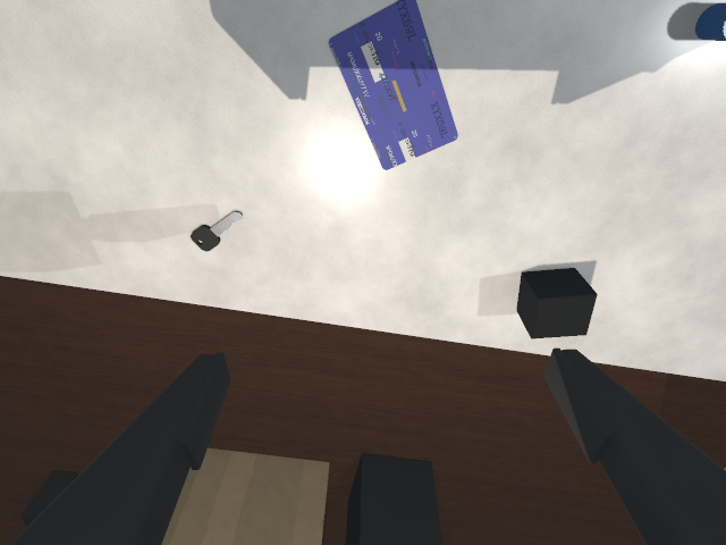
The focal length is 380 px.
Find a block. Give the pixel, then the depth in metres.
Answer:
[555,303], 0.277 metres

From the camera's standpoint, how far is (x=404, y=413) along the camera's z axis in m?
1.70

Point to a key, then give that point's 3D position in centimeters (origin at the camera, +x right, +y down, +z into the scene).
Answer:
[213,232], at (-11.4, -3.1, 29.1)

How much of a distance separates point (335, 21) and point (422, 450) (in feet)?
6.36

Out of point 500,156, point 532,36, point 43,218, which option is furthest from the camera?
point 43,218

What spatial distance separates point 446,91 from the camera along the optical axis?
0.24m

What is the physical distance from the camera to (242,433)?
1804 mm

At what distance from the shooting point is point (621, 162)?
25.9cm

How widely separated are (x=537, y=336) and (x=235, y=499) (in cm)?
183.9

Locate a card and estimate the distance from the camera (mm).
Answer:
(395, 83), 235 mm

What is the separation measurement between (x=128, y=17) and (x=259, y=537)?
1.88 meters

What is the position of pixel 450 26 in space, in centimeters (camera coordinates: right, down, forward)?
(5.1, -14.2, 22.0)

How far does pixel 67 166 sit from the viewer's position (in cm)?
26.8

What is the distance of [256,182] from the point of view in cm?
27.2

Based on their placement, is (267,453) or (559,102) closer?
(559,102)

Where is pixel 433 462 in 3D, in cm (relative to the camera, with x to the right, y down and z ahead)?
(35.4, 94.9, 190.2)

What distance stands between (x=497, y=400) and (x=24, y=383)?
2.04 meters

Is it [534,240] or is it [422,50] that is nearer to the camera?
[422,50]

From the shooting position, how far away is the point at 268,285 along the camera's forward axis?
1.050 ft

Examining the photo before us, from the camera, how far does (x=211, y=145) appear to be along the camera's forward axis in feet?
0.85
